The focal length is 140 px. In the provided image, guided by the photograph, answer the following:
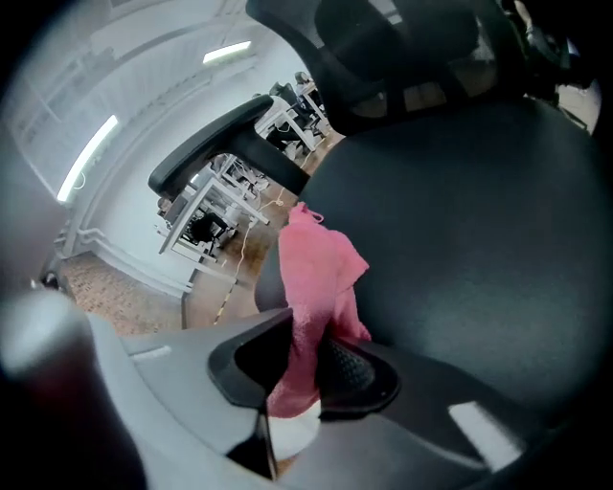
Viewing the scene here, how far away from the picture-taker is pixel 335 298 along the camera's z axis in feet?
0.32

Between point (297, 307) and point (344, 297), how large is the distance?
0.03 meters

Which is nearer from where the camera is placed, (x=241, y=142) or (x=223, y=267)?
(x=241, y=142)

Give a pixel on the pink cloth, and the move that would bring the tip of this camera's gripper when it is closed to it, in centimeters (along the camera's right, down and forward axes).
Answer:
(321,264), offset (1.6, -3.8, -0.9)

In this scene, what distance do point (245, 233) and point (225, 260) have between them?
464mm

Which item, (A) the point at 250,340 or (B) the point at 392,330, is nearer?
(A) the point at 250,340

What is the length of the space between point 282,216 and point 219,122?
128.0 centimetres

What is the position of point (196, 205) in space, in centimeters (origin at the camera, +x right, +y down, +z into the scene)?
(-91.2, -31.1, 99.9)

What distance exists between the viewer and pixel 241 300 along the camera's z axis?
3.716 feet

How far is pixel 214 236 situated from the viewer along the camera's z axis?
2.15 m

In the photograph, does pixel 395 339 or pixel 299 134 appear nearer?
pixel 395 339

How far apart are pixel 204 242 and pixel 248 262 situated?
1308 millimetres

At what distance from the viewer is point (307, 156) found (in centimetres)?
192.4

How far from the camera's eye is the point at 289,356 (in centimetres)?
9.0

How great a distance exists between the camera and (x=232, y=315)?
1.12 metres

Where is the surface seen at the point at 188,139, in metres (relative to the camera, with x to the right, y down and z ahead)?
(-0.135, -0.118, 0.114)

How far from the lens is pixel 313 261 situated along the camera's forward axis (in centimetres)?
9.7

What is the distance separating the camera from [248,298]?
3.607ft
